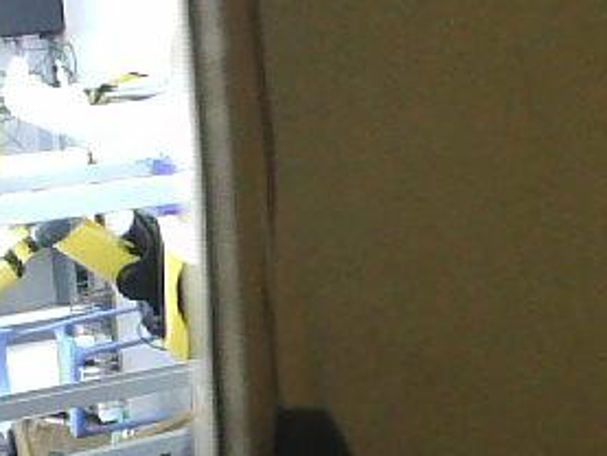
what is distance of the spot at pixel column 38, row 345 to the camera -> About 4.67 metres from the camera.
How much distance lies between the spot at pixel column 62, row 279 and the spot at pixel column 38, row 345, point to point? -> Roughly 0.33 metres.
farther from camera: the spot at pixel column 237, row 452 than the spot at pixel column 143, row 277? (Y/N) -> N.
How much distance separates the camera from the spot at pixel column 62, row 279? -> 4.83 metres or so.
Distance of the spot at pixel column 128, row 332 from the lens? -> It's about 4.42 metres away.
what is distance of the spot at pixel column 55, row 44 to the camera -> The depth is 5.05 metres.
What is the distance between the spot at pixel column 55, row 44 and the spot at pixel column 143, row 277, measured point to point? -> approx 1.70 metres
